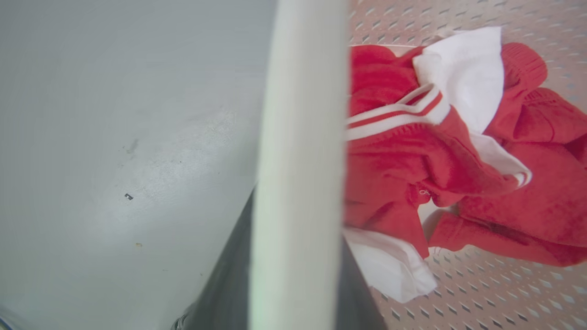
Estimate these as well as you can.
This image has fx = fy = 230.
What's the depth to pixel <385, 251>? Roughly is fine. 0.16 metres.
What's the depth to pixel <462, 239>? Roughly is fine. 0.19 metres.
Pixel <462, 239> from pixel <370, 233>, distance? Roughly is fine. 0.09 metres.
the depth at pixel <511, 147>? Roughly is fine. 0.17 metres.
